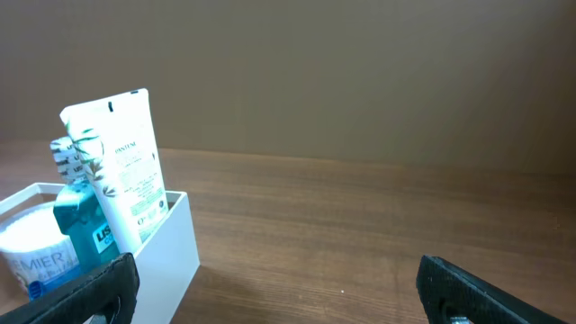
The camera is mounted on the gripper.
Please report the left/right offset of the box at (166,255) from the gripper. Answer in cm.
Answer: left by 11.1 cm
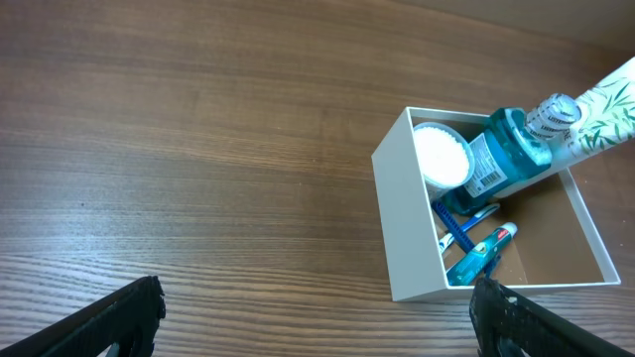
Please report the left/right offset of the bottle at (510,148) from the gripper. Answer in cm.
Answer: right by 19.3 cm
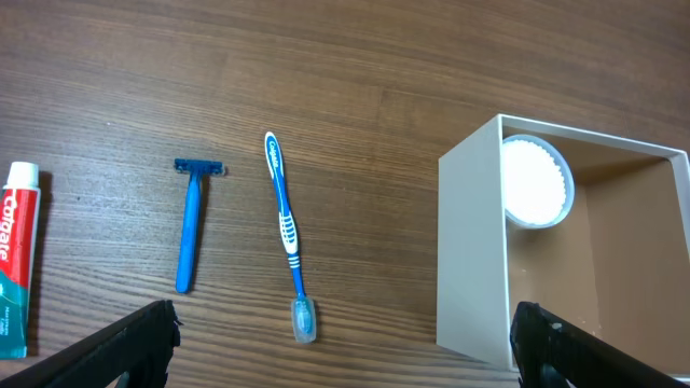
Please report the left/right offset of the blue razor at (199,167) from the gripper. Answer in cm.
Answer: left by 12.6 cm
